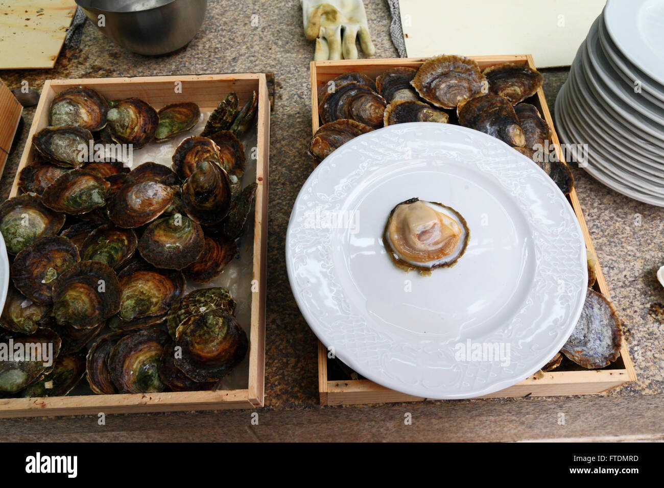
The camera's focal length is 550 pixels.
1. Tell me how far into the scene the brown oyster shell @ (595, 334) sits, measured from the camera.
The brown oyster shell @ (595, 334) has a depth from the camera of 21.8 inches.
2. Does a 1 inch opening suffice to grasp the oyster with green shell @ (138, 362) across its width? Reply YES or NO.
NO
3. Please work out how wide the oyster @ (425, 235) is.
The oyster @ (425, 235) is approximately 3.2 inches in width.
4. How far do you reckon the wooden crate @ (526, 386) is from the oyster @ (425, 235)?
In the real scene, the wooden crate @ (526, 386) and the oyster @ (425, 235) are separated by 7.2 inches, point to point.
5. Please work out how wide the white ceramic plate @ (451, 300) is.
Width-wise, the white ceramic plate @ (451, 300) comes in at 11.2 inches.
